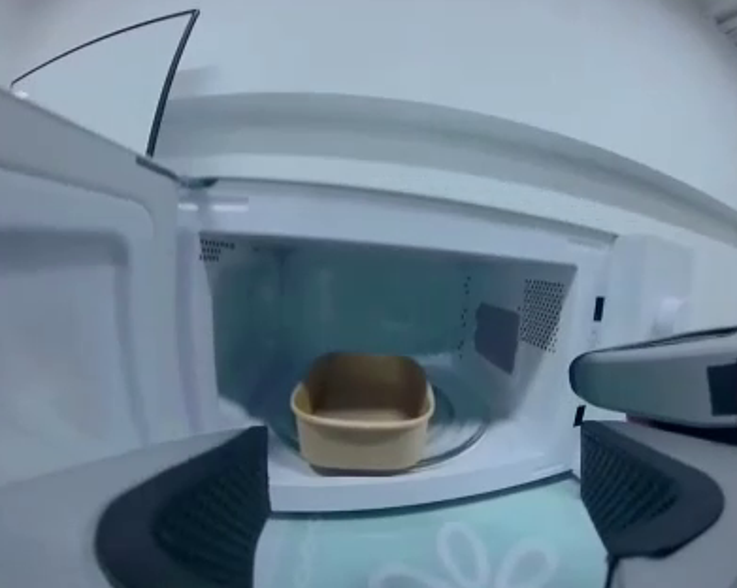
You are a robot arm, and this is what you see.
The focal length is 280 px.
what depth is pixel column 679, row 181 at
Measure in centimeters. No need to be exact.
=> Around 74 cm.
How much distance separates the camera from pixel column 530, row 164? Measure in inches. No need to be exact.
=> Around 36 in.
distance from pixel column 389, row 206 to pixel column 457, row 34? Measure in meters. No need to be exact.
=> Around 1.07 m.
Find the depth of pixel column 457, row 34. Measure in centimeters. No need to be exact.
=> Around 76 cm.
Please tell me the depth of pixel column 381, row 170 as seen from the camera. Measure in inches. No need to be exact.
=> Around 38 in.
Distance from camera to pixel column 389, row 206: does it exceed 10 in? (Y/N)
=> N.
